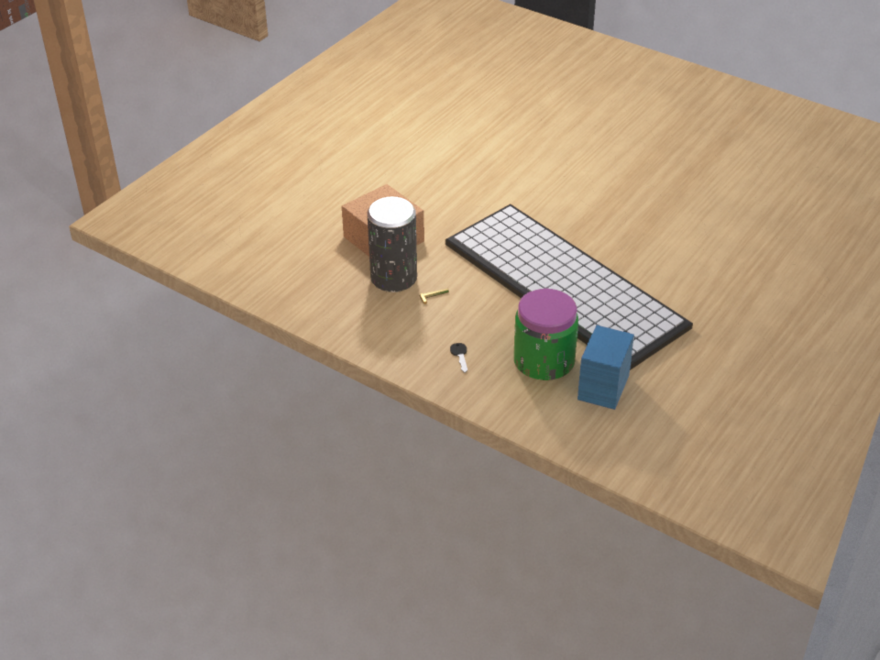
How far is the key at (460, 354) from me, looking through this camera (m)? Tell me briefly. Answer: Maybe 1.7 m.
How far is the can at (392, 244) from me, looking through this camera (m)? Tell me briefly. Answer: Maybe 1.8 m.
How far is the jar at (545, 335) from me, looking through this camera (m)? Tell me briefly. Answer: Maybe 1.7 m.
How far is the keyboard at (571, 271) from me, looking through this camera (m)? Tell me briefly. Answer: Maybe 1.8 m.
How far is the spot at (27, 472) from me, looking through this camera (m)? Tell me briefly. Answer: Maybe 2.7 m.
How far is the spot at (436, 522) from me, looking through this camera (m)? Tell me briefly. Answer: Maybe 2.6 m.
